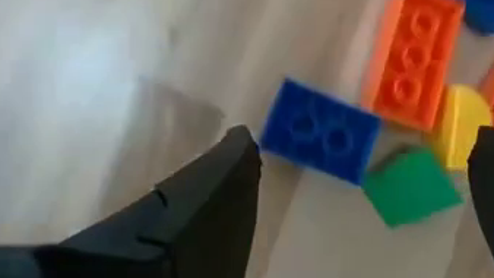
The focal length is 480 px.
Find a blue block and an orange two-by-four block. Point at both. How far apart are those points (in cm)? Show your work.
Blue block: at (322, 132), depth ≈ 20.2 cm
Orange two-by-four block: at (404, 87), depth ≈ 21.7 cm
Gap in the image plane ≈ 4.2 cm
Depth gap = 21.7 - 20.2 = 1.5 cm
Straight-line distance = √(gap in the image plane² + depth gap²) = √(4.2² + 1.5²) = 4.5 cm
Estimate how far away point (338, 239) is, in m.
0.222
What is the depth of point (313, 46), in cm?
22.7
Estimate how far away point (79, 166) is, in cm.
19.4
